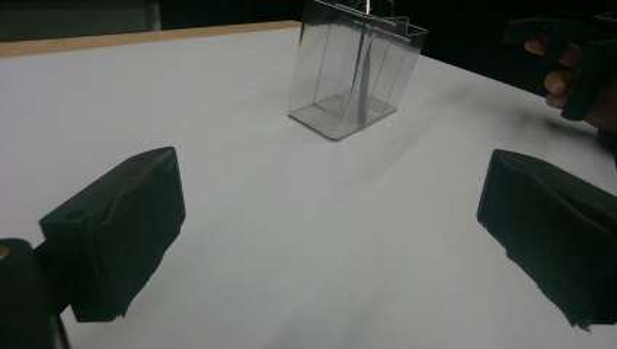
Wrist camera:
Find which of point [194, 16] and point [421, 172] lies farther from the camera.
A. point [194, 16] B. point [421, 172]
A. point [194, 16]
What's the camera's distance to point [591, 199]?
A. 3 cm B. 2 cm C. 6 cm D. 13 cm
C. 6 cm
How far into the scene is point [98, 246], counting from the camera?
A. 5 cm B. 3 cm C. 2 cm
A. 5 cm
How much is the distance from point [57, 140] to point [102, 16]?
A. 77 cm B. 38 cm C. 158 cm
C. 158 cm
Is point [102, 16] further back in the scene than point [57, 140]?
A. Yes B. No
A. Yes
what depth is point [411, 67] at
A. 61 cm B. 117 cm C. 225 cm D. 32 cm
D. 32 cm
